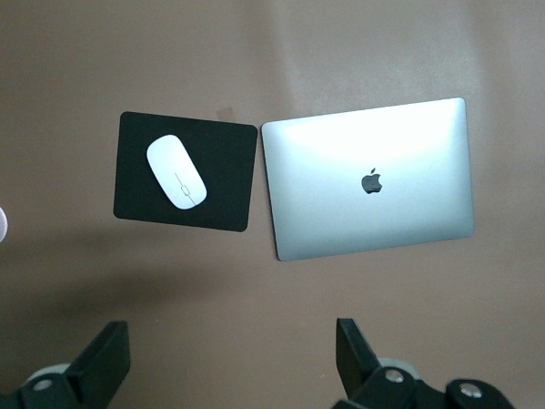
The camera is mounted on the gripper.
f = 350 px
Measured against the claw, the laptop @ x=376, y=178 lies right.
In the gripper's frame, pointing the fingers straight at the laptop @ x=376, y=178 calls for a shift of 0.19 metres to the right and 0.05 metres up.
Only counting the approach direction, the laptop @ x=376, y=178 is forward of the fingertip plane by 0.37 metres.
